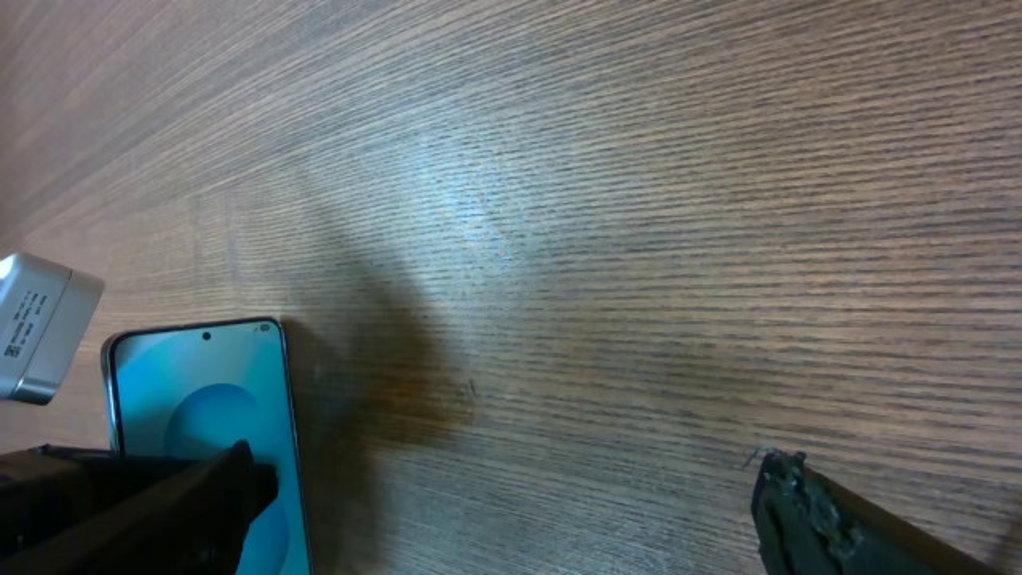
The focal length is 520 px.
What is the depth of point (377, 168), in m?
0.20
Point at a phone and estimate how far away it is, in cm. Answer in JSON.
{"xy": [197, 376], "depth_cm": 17.7}
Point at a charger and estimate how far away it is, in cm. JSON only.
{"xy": [51, 294], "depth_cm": 15.6}
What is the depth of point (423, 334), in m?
0.19
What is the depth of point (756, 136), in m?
0.13
